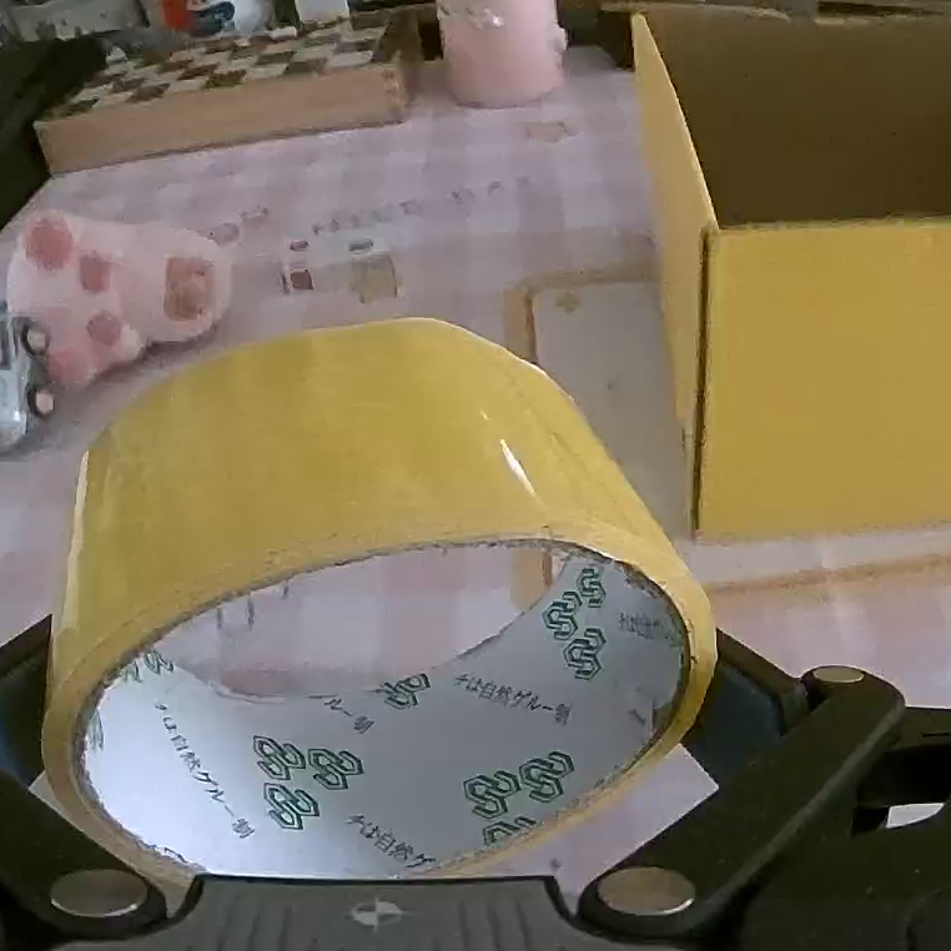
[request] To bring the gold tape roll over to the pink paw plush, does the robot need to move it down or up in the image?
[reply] up
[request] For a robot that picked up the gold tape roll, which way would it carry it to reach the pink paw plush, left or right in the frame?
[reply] left
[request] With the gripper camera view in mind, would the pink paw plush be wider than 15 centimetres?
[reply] no
